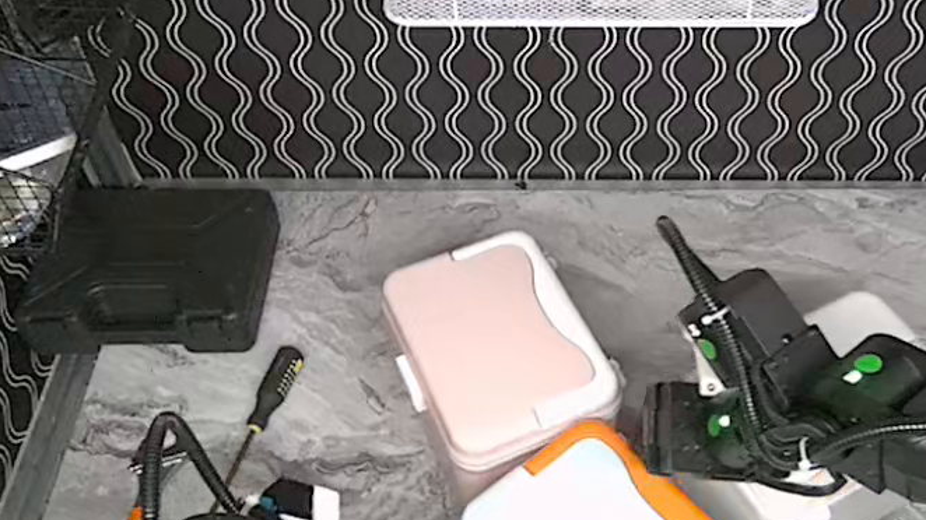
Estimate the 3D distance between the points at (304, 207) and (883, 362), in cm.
79.8
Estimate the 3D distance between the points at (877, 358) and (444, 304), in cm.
44.2
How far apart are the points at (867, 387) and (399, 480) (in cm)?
53.3
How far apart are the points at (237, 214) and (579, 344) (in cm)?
45.1
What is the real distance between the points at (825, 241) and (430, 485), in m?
0.528
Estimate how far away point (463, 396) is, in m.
0.874
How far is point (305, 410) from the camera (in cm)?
104.0
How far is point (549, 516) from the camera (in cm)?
80.2
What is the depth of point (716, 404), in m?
0.734
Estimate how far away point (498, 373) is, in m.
0.883
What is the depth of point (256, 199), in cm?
114.8
